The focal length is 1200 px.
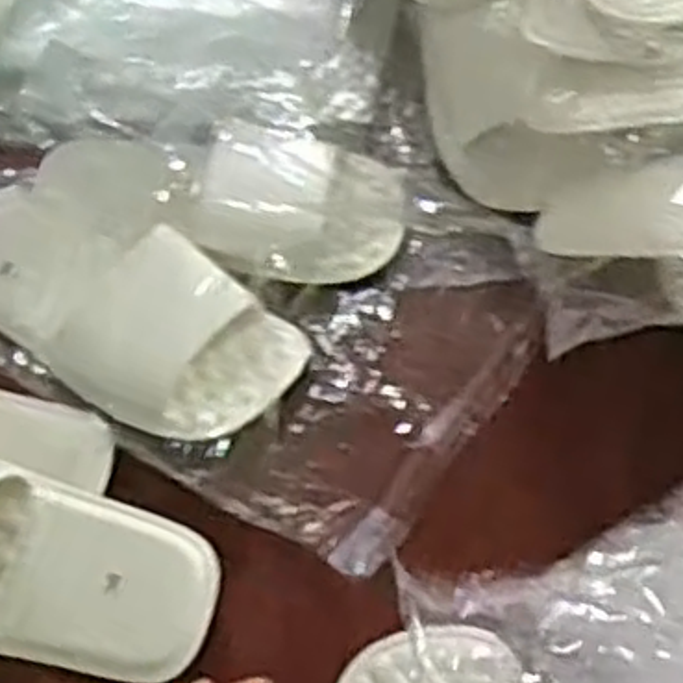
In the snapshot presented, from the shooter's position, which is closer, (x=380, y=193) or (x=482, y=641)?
(x=482, y=641)

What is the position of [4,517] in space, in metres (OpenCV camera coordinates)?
(-0.168, 0.087, 0.597)

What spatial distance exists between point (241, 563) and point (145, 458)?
0.085m

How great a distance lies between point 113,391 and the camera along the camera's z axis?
646 mm

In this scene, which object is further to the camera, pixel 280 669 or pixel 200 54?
pixel 200 54

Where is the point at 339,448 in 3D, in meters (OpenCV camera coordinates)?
(-0.001, 0.056, 0.635)

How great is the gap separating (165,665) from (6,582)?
0.090 m

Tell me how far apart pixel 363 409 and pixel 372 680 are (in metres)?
0.147

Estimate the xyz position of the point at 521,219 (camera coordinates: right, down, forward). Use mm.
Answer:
(107, -73, 716)

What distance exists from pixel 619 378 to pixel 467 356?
0.083 meters

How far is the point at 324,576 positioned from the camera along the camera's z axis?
1.972 feet

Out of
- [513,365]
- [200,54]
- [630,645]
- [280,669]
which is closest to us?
[630,645]

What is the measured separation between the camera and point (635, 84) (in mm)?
671

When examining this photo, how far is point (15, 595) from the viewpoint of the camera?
0.591 m

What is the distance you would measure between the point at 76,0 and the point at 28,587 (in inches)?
13.63

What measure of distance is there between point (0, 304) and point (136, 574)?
190 millimetres

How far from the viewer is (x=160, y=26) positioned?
2.406 feet

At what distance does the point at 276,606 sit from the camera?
0.590m

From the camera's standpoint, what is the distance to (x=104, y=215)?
2.253 feet

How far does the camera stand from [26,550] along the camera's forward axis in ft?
1.954

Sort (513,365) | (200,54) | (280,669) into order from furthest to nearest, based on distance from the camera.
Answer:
(200,54), (513,365), (280,669)

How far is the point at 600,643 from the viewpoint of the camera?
1.670 ft

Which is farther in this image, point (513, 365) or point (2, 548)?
point (513, 365)
